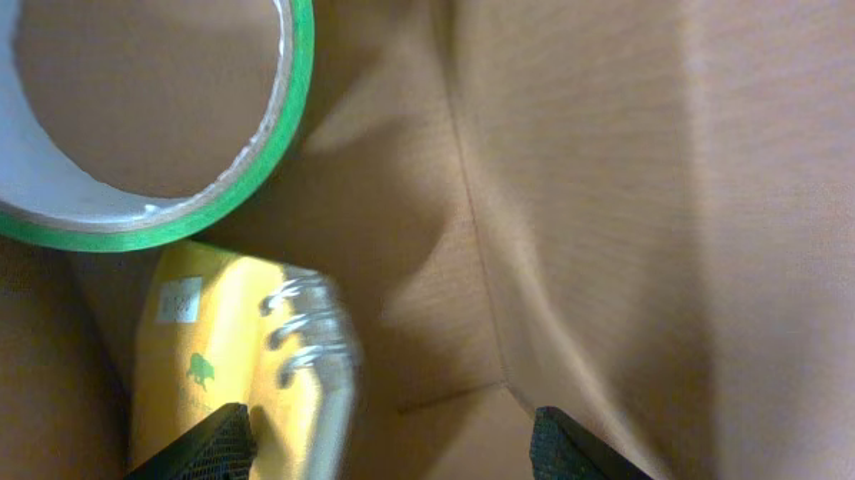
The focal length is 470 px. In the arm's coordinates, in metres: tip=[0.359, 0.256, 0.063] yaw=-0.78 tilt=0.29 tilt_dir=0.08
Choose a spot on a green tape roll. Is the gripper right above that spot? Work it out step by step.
Green tape roll: pixel (43, 230)
Where the gripper would land: (355, 312)
Gap right in the image ~ -0.071 m
Gap up in the image ~ 0.039 m
Image right, in the arm's axes = (cos(yaw), sin(yaw)) = (cos(-0.78), sin(-0.78)) = (0.711, -0.703)
Image up, in the arm's axes = (-sin(yaw), cos(yaw)) = (0.703, 0.711)
Move = gap right * image right + gap up * image up = -0.071 * (0.711, -0.703) + 0.039 * (0.703, 0.711) = (-0.023, 0.078) m
Target = tip + move = (0.359, 0.256) + (-0.023, 0.078) = (0.336, 0.334) m
Distance to move = sqrt((-0.023)**2 + 0.078**2) = 0.081 m
Lined up (within 0.02 m)? 0.081 >= 0.02, so no
